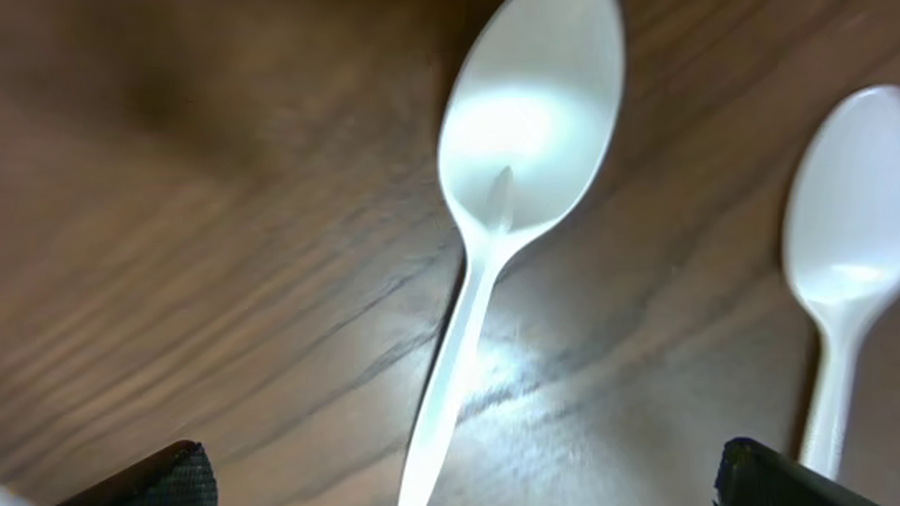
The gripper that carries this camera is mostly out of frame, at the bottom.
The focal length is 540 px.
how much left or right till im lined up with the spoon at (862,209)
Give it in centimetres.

10.6 centimetres right.

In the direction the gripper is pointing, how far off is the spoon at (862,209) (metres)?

0.063 metres.

